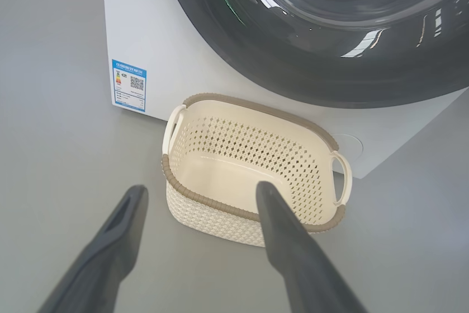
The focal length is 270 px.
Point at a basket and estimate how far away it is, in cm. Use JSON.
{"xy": [238, 144], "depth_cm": 54.5}
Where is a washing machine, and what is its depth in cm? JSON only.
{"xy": [347, 36], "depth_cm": 34.6}
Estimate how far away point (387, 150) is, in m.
0.522
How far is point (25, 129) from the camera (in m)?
0.501
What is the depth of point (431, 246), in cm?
54.9
